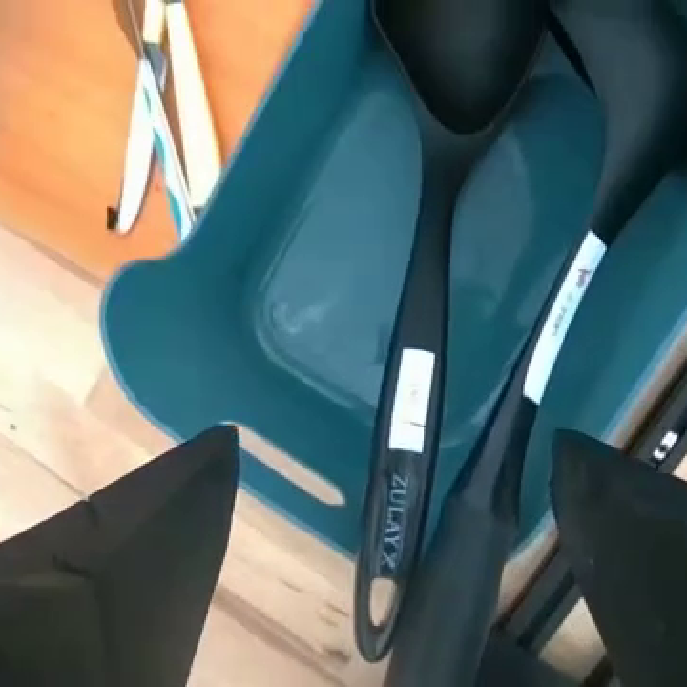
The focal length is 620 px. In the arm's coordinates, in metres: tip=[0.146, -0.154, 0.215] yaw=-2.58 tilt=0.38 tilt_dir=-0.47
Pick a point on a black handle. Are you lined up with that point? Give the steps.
Black handle: at (407, 416)
Where the gripper would land: (439, 387)
Gap right in the image ≈ -0.011 m
Gap up in the image ≈ -0.010 m
Image right, in the arm's axes = (cos(yaw), sin(yaw)) = (cos(-2.58), sin(-2.58)) = (-0.846, -0.533)
Image up, in the arm's axes = (-sin(yaw), cos(yaw)) = (0.533, -0.846)
Move = gap right × image right + gap up × image up = -0.011 × (-0.846, -0.533) + (-0.010) × (0.533, -0.846) = (0.004, 0.014) m
Goal = tip + move = (0.146, -0.154) + (0.004, 0.014) = (0.150, -0.140) m
Distance to move = √(0.004² + 0.014²) = 0.015 m
Lined up (within 0.02 m)? 0.015 < 0.02, so yes
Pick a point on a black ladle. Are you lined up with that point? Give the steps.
Black ladle: at (460, 41)
Where the gripper would land: (439, 387)
Gap right in the image ≈ 0.006 m
Gap up in the image ≈ 0.157 m
Image right, in the arm's axes = (cos(yaw), sin(yaw)) = (cos(-2.58), sin(-2.58)) = (-0.846, -0.533)
Image up, in the arm's axes = (-sin(yaw), cos(yaw)) = (0.533, -0.846)
Move = gap right × image right + gap up × image up = 0.006 × (-0.846, -0.533) + 0.157 × (0.533, -0.846) = (0.079, -0.136) m
Goal = tip + move = (0.146, -0.154) + (0.079, -0.136) = (0.225, -0.290) m
Distance to move = √(0.079² + (-0.136)²) = 0.157 m
Lined up (within 0.02 m)? 0.157 ≥ 0.02, so no
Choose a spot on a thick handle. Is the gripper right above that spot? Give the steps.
Thick handle: at (453, 600)
Where the gripper would land: (439, 387)
Gap right in the image ≈ 0.007 m
Gap up in the image ≈ -0.064 m
Image right, in the arm's axes = (cos(yaw), sin(yaw)) = (cos(-2.58), sin(-2.58)) = (-0.846, -0.533)
Image up, in the arm's axes = (-sin(yaw), cos(yaw)) = (0.533, -0.846)
Move = gap right × image right + gap up × image up = 0.007 × (-0.846, -0.533) + (-0.064) × (0.533, -0.846) = (-0.040, 0.050) m
Goal = tip + move = (0.146, -0.154) + (-0.040, 0.050) = (0.106, -0.104) m
Distance to move = √((-0.040)² + 0.050²) = 0.064 m
Lined up (within 0.02 m)? 0.064 ≥ 0.02, so no
